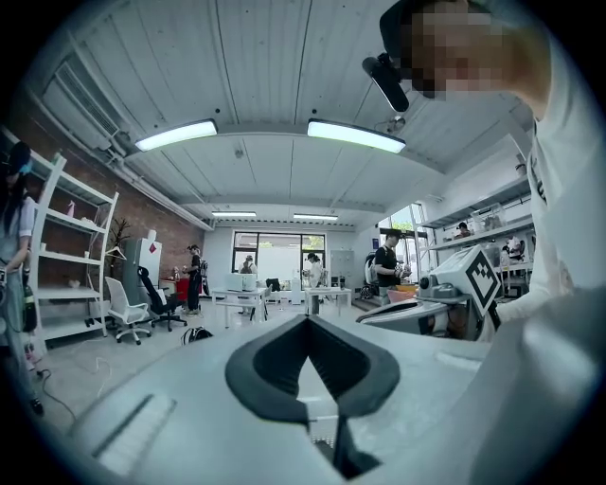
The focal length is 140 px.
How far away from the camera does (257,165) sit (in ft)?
7.447

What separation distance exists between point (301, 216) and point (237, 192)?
169.3 cm

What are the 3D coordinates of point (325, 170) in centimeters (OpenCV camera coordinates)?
(35.6, -134.6, 242.2)

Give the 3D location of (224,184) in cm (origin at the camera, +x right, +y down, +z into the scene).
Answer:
(-175.1, -130.0, 274.3)

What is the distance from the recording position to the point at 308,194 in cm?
330.4

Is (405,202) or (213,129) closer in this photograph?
(213,129)

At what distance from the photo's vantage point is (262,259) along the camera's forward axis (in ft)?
15.864

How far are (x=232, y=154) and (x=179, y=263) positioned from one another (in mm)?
3533

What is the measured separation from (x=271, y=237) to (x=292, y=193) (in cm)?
217.0

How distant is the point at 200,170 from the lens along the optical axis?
2210 mm

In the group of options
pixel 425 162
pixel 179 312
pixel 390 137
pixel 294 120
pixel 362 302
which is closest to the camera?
pixel 390 137

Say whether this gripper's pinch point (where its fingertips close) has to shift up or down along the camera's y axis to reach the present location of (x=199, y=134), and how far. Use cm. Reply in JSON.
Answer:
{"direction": "up", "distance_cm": 125.9}

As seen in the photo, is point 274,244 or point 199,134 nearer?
point 199,134

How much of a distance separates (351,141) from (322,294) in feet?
7.402

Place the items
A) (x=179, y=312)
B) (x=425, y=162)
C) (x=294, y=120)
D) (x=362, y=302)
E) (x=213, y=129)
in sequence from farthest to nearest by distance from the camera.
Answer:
(x=362, y=302), (x=179, y=312), (x=425, y=162), (x=294, y=120), (x=213, y=129)

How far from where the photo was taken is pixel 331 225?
5121mm

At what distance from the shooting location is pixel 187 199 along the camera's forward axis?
3006mm

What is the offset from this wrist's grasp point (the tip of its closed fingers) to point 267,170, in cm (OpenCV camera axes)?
(-71.2, -140.5, 232.5)

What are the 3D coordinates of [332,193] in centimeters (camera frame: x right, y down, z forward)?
(63.7, -118.1, 322.5)

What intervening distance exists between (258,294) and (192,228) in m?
3.885

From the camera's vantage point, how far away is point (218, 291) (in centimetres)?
189.3

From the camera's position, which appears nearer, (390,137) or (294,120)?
(390,137)

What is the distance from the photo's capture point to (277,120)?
144.9 cm

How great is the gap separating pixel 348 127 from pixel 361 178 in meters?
1.566

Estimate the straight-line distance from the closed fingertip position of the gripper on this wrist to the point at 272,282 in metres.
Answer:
4.765

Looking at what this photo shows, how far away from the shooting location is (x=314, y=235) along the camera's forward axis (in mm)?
5171

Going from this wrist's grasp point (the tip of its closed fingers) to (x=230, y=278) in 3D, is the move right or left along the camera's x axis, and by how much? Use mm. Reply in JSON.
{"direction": "left", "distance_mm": 1143}
